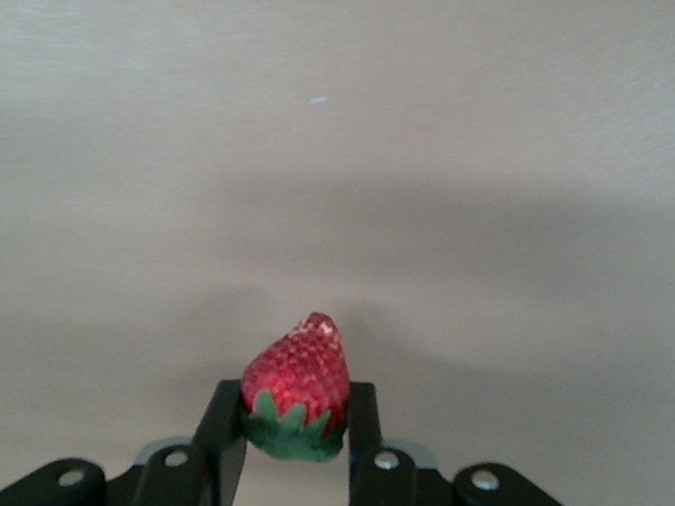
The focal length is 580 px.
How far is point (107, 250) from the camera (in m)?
0.195
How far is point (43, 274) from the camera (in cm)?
19.6
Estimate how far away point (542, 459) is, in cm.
20.7
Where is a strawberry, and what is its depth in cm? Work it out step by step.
Position in the image: (295, 386)
Edges: (295, 327), (295, 457)
Apparent size = 457 - 327 = 130 px
True size ≈ 3.3 cm
Depth = focal length · true size / apparent size = 580 · 3.3 / 130 = 14.7 cm
